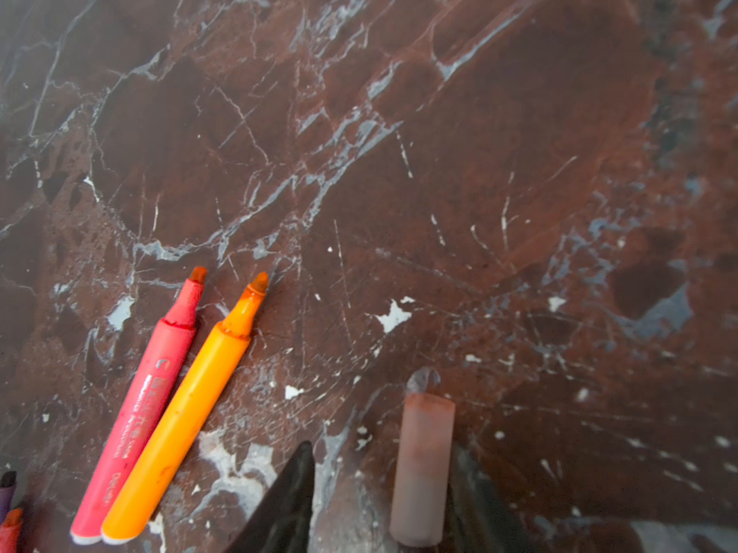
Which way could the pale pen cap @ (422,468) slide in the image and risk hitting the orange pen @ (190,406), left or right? left
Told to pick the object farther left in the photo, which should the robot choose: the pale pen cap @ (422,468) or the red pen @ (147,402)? the red pen
